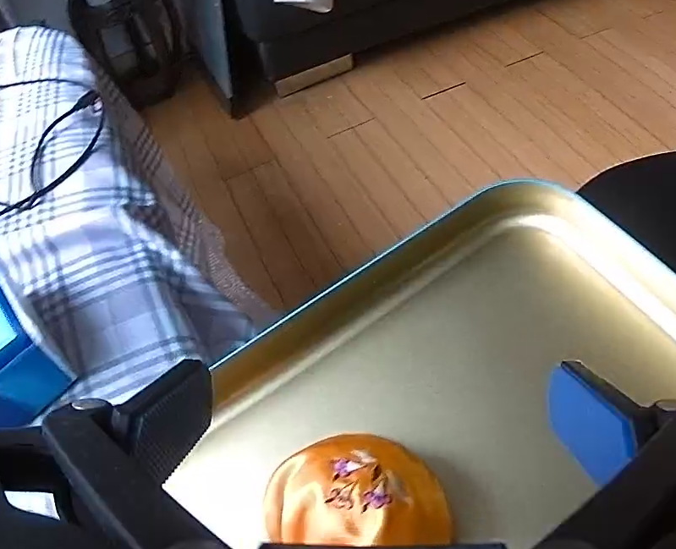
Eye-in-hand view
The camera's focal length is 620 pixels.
| camera depth of the surface at x=475, y=46 (centimeters) | 116.9 |
| distance the surface at x=475, y=46 to the surface at x=438, y=75 (centimeters) | 12.5 |
| farther from viewpoint the surface at x=369, y=481 vs the surface at x=640, y=61 | surface at x=640, y=61 |
| the surface at x=420, y=500 z distance from camera (centimeters) | 22.6 |
| sensor-to-surface at x=443, y=27 distance (centimeters) | 122.0 |
| estimated depth of the surface at x=670, y=70 (centimeters) | 103.9 |
| the surface at x=438, y=75 camera depth (centimeters) | 112.2 |
